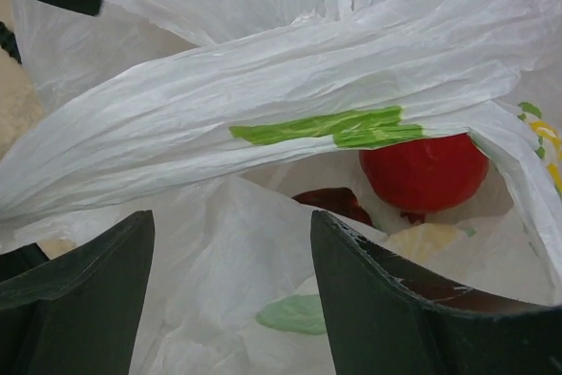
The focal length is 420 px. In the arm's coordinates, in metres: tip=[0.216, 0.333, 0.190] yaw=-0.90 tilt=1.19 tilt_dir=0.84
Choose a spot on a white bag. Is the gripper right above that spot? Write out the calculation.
White bag: pixel (378, 29)
Going straight down, the gripper lands at: (230, 223)
Error right in the picture ~ 0.058 m
Error up in the picture ~ 0.055 m
Picture right, in the arm's axes = (cos(yaw), sin(yaw)) = (cos(-0.90), sin(-0.90)) = (0.622, -0.783)
Picture up, in the arm's axes = (-sin(yaw), cos(yaw)) = (0.783, 0.622)
Move = error right * picture right + error up * picture up = 0.058 * (0.622, -0.783) + 0.055 * (0.783, 0.622) = (0.079, -0.011) m
New position = tip + move = (0.216, 0.333) + (0.079, -0.011) = (0.295, 0.322) m
Length of the move = sqrt(0.079**2 + (-0.011)**2) = 0.080 m
Lined up (within 0.02 m)? 0.080 >= 0.02, so no
